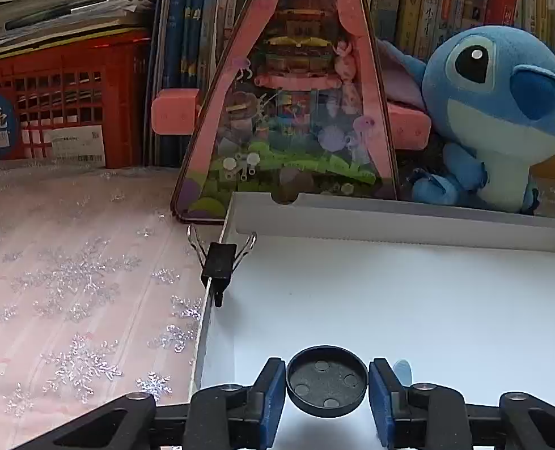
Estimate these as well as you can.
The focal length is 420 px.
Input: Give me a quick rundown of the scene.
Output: A black gripper is over a shallow white tray or box on a table with a pale pink, snowflake-patterned cover. Behind the tray are a pink-framed triangular toy, a blue plush toy and a red plastic basket. Books and papers fill the background.
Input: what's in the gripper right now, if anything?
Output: A round black cap-like disc is between the gripper's fingers.
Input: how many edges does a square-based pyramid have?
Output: Eight
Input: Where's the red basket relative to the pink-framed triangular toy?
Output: The red basket is to the left of the triangular toy, with some books between them.
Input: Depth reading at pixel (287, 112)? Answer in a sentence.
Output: The depth of pixel (287, 112) is 31.2 centimeters.
